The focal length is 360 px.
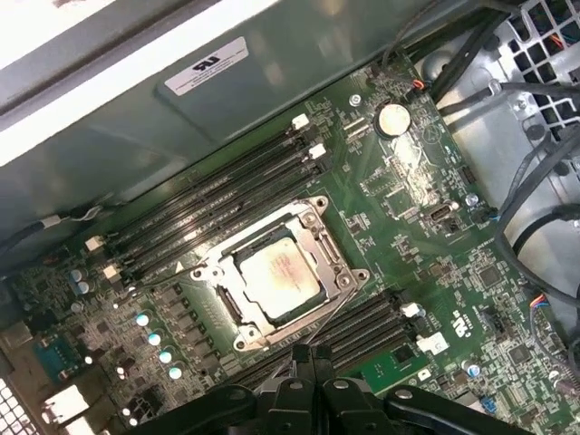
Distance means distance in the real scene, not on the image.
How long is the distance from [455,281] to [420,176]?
75 mm

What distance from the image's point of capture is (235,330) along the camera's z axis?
0.241 meters

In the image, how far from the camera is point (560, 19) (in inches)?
7.65

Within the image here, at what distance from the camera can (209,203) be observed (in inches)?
9.23

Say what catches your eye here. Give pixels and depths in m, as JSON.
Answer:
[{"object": "cpu cover", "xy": [217, 270], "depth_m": 0.233}, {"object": "motherboard", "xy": [408, 236], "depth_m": 0.238}, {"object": "seated cpu", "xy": [276, 275], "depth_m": 0.231}]

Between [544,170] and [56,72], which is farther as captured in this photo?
[544,170]

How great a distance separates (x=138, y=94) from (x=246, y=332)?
0.166 m

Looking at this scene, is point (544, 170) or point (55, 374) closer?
point (544, 170)

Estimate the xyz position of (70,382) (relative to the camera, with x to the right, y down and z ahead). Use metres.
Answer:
(-0.133, 0.099, 0.218)

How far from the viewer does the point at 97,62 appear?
3.32 inches

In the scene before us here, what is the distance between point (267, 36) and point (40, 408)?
243mm

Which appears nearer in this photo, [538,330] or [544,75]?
[544,75]

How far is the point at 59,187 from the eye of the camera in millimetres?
158

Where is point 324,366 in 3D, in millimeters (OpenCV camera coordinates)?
(14, 53, 131)

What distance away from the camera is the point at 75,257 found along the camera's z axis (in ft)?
0.780

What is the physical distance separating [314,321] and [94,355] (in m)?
0.149

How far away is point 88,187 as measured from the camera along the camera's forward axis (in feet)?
0.588

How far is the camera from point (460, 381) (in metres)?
0.242
